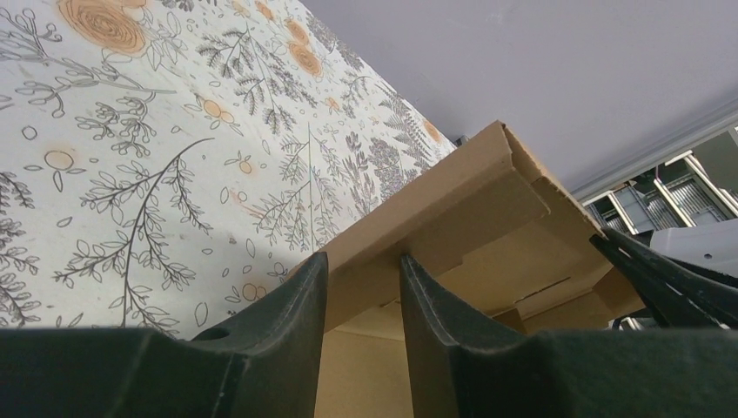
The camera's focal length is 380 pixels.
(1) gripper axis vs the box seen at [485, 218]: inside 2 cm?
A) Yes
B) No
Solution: B)
